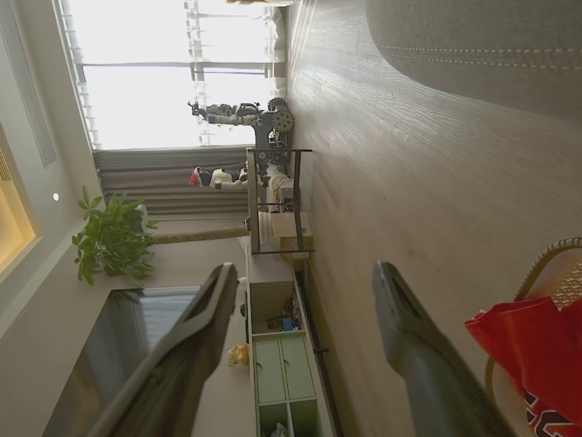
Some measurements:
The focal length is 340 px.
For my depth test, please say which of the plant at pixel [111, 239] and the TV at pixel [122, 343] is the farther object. The plant
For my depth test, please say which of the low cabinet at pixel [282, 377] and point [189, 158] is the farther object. Point [189, 158]
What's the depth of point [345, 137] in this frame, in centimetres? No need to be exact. Approx. 163 centimetres
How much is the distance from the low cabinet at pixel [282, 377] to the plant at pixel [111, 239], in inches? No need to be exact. Approx. 103 inches
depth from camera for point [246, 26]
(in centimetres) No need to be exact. Approx. 344 centimetres
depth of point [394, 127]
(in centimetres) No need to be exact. Approx. 109 centimetres
